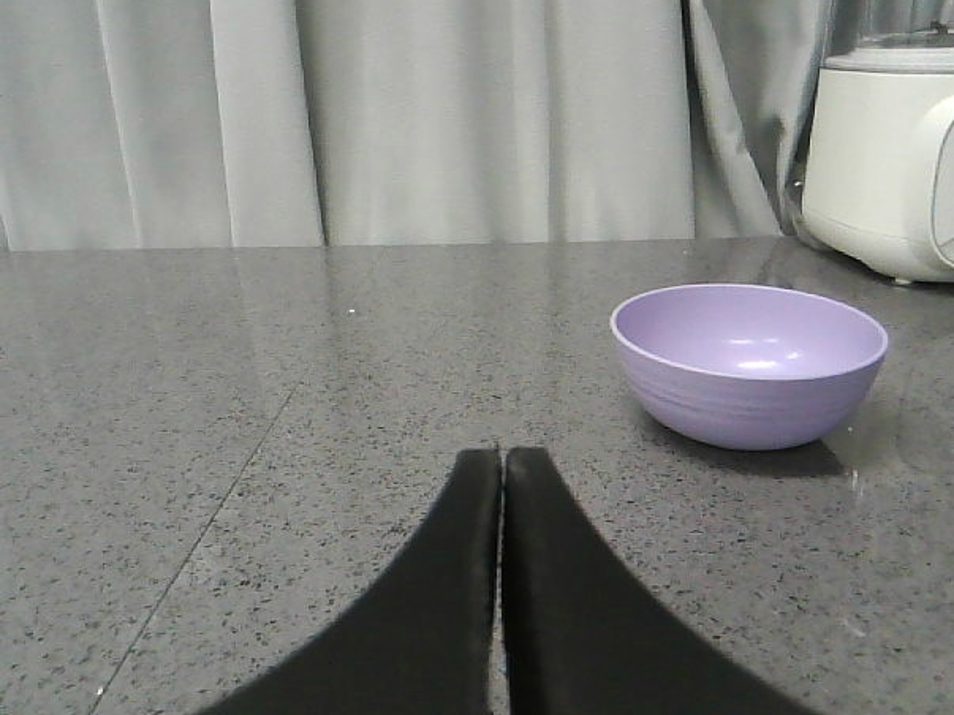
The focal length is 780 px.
side offset the bowl:
5.2 inches to the right
